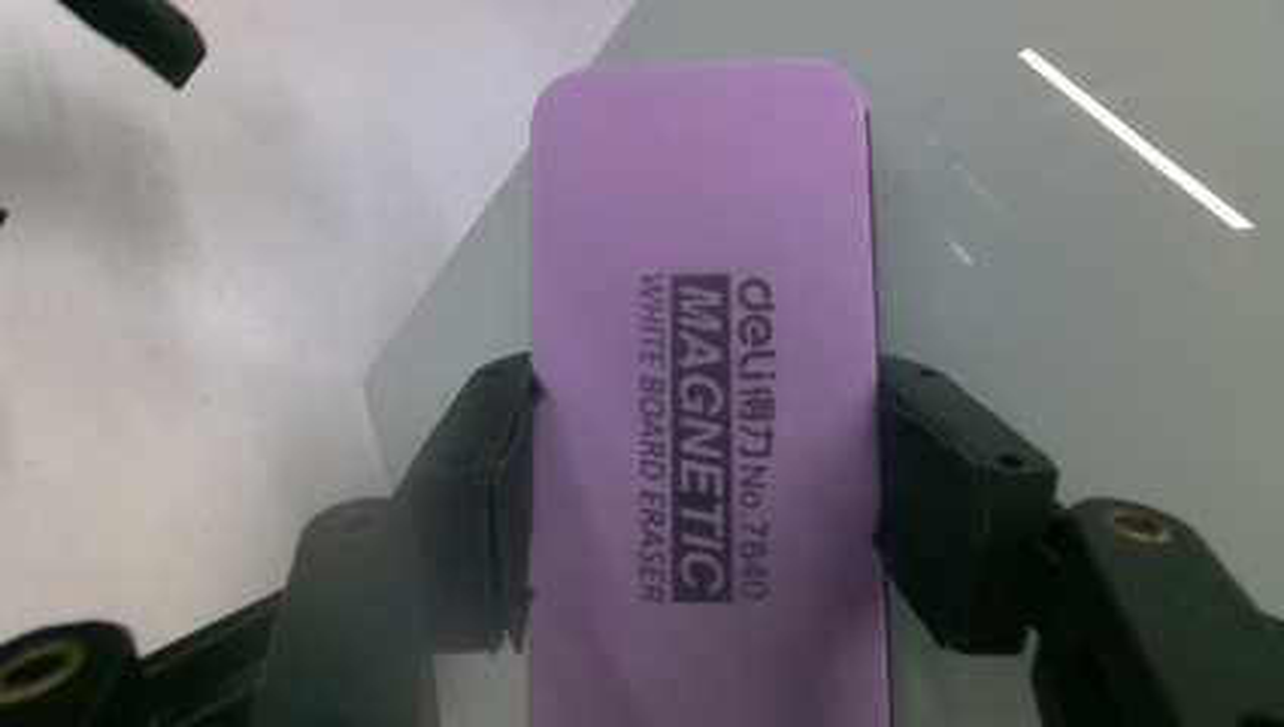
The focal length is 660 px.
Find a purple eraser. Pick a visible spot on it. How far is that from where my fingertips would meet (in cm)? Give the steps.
Where the fingertips would meet: pixel (693, 401), depth ≈ 11.2 cm
Purple eraser: pixel (710, 619), depth ≈ 8.8 cm
Forward = object depth - fingertip depth = 8.8 - 11.2 = -2.4 cm
Right of the fingertips ≈ 0.0 cm
Down from the fingertips ≈ 2.8 cm
Distance = √(forward² + right² + down²) = √((-2.4)² + 0.0² + 2.8²) = 3.7 cm
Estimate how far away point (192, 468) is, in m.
0.197
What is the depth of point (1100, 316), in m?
0.107
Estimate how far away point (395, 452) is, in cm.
21.5
